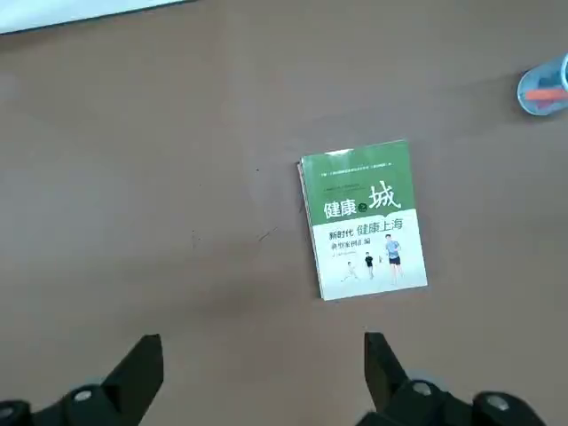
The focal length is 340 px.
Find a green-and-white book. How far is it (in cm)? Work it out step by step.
Location: (364, 221)
Edge pixels: (351, 148), (374, 293)
Size in pixels = sqrt((374 - 351)**2 + (293 - 148)**2) = 147 px
Real size ~ 24.0 cm
Depth = focal length * real size / size in pixels = 340 * 24.0 / 147 = 55.5 cm
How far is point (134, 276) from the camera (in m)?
0.608
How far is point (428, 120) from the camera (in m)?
0.595
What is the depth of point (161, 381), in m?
0.139
